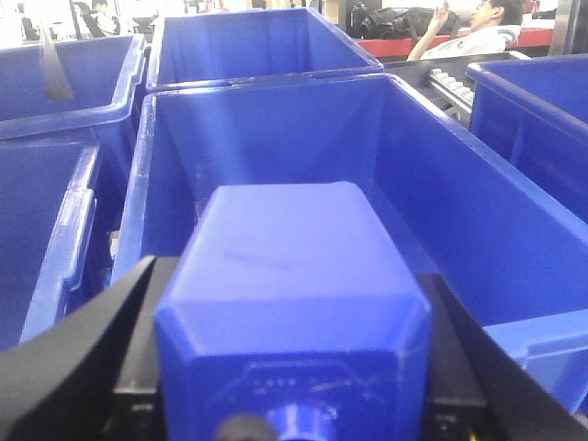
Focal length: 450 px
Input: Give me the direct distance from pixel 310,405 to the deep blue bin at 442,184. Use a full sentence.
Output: A string stretched from pixel 310,405 to the deep blue bin at 442,184 would measure 49.1 cm.
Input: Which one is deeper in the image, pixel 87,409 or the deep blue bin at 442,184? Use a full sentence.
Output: Seen from the camera, of the deep blue bin at 442,184 and pixel 87,409 the further one is the deep blue bin at 442,184.
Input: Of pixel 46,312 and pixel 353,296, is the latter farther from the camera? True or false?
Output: False
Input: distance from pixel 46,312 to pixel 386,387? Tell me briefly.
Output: Straight-line distance, pixel 46,312 to pixel 386,387: 28.2 cm.
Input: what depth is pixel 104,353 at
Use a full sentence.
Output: The distance from the camera to pixel 104,353 is 7.8 cm.
